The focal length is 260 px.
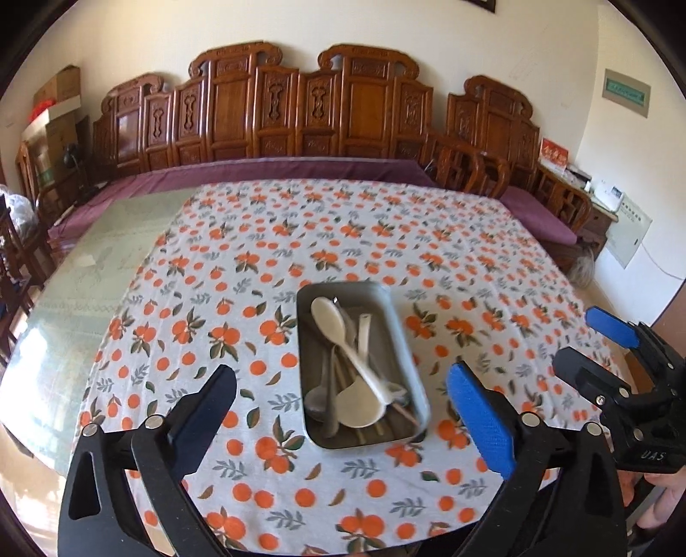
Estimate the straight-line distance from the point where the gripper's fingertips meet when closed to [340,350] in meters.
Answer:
0.21

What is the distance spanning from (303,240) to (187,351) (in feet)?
0.97

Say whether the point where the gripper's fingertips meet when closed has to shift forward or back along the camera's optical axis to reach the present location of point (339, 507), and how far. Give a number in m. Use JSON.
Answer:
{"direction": "forward", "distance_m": 0.070}

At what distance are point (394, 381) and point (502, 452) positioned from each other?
0.26m

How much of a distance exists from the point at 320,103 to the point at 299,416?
4.457ft

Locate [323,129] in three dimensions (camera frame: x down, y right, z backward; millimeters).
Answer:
(-824, -99, -1154)

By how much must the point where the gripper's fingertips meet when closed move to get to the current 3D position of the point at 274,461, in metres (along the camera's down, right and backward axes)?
(0.145, -0.072, -0.100)

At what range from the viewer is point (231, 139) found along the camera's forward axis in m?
1.13

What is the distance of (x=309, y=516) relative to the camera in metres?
0.19

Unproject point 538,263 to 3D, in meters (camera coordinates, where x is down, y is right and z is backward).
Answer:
(-0.073, 0.502, -0.538)

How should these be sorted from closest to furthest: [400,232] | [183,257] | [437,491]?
[437,491] < [183,257] < [400,232]

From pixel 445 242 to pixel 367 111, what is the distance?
100.0 cm

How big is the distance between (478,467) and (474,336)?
0.20 meters

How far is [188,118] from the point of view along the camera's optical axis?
40.16 inches

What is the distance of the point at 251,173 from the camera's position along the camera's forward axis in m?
1.02

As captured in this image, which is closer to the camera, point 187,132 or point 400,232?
point 400,232

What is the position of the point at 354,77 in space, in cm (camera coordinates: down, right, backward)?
(-108.3, 6.2, -100.6)

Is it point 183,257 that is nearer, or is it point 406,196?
point 183,257

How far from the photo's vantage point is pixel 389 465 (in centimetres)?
23.7

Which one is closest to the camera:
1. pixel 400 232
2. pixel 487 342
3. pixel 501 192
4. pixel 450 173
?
pixel 487 342

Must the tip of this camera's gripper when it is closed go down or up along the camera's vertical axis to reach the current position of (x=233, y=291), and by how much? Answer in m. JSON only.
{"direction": "up", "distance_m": 0.034}

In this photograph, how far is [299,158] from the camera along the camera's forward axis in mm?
1174

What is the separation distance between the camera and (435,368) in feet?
1.07

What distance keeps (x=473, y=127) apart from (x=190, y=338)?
5.345ft

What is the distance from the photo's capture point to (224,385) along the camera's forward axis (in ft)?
0.33

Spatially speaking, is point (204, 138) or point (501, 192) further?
point (204, 138)

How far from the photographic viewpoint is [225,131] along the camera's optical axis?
1.10 meters
